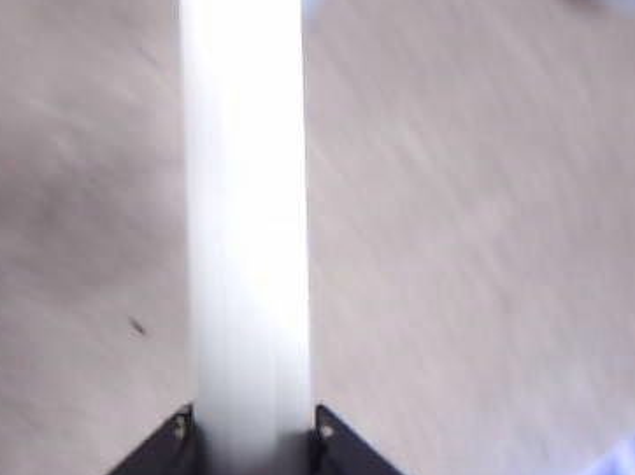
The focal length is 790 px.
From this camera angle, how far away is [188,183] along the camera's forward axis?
0.389 ft

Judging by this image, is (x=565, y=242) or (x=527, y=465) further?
(x=565, y=242)

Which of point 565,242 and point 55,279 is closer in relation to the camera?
point 55,279

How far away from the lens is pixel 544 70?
15.10 inches

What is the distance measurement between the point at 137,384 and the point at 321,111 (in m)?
0.144

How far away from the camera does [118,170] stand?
32.9 centimetres

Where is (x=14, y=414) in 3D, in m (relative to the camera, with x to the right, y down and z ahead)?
(-0.114, 0.067, 0.292)

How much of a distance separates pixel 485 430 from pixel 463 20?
18.9 cm

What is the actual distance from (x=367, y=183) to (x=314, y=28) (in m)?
0.077

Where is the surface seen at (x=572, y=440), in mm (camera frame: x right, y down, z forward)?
(103, 83, 330)

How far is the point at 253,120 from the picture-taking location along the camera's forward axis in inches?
4.57

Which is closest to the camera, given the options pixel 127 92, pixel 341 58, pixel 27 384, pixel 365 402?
pixel 27 384

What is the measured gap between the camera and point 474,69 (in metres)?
0.377

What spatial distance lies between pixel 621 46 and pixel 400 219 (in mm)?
144

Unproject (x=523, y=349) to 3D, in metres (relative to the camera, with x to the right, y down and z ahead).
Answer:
(0.085, 0.047, 0.339)

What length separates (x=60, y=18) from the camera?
1.137 ft

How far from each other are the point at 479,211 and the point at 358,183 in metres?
0.054

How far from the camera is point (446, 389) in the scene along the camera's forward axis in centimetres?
32.7

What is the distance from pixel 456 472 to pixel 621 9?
0.237 meters

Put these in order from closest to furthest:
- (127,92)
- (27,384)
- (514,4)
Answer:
(27,384)
(127,92)
(514,4)

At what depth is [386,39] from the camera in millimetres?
373

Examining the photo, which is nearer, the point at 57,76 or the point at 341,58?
the point at 57,76

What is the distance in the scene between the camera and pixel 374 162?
0.353m
